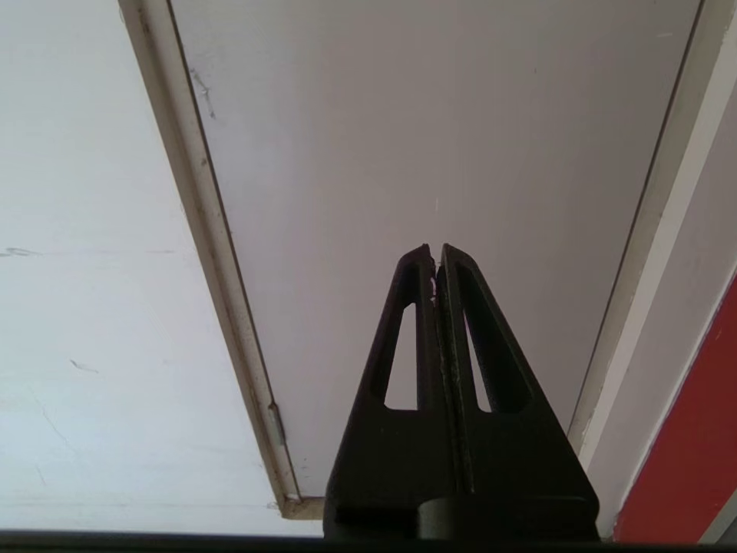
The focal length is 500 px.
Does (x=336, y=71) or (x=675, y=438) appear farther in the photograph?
(x=675, y=438)

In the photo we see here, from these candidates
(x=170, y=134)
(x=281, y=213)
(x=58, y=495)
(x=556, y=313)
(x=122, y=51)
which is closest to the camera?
(x=122, y=51)

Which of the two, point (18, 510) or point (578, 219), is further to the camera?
point (18, 510)

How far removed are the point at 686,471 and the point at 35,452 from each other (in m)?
1.045

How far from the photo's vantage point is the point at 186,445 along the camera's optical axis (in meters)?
0.851

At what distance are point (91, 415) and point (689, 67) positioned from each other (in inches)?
36.61

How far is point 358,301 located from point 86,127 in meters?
0.366

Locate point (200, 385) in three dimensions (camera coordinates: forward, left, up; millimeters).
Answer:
(757, 252, -164)

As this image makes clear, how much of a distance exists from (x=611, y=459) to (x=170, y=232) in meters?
0.772

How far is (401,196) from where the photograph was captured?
23.02 inches

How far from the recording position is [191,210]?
23.11 inches

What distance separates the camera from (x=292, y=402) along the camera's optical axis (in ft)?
2.678

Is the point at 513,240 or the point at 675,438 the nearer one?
the point at 513,240

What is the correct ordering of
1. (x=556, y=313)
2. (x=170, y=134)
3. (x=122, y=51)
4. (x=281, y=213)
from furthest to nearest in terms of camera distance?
(x=556, y=313) > (x=281, y=213) > (x=170, y=134) > (x=122, y=51)

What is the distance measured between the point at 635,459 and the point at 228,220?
2.467 ft

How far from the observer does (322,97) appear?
20.47 inches

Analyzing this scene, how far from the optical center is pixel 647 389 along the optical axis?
716 mm

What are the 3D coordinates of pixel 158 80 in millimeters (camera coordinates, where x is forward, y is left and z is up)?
(509, 210, 195)

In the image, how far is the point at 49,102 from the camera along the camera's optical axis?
50.9 centimetres

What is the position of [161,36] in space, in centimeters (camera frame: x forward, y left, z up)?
(49.0, 19.9, 22.9)

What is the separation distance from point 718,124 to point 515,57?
0.213m

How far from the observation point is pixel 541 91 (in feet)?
1.666

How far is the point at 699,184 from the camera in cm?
52.3
